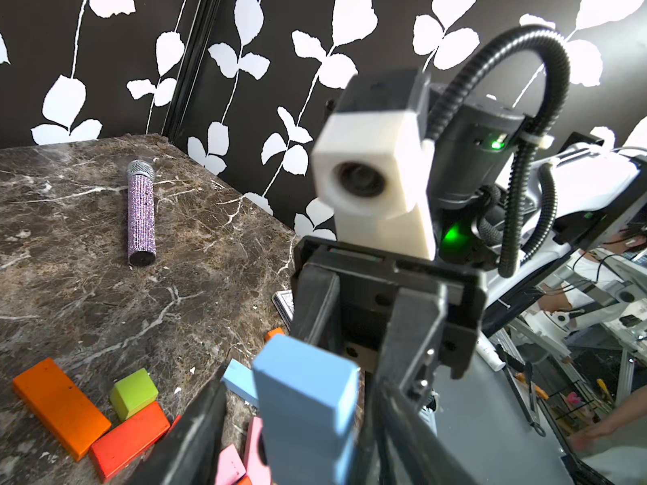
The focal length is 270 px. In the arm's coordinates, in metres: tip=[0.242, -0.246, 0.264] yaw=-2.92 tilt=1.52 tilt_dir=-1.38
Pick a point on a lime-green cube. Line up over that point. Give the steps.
Lime-green cube: at (133, 393)
Going straight down, the gripper lands at: (295, 388)
Offset right in the image ≈ -0.064 m
Offset up in the image ≈ 0.103 m
Image right, in the arm's axes = (cos(yaw), sin(yaw)) = (cos(-2.92), sin(-2.92)) = (-0.976, -0.220)
Image up, in the arm's axes = (-sin(yaw), cos(yaw)) = (0.220, -0.976)
Move = offset right * image right + offset up * image up = -0.064 * (-0.976, -0.220) + 0.103 * (0.220, -0.976) = (0.085, -0.086) m
Goal = tip + move = (0.242, -0.246) + (0.085, -0.086) = (0.327, -0.332) m
Length of the move = sqrt(0.085^2 + (-0.086)^2) = 0.121 m
Lined up to begin with (within 0.02 m)? 0.121 >= 0.02, so no
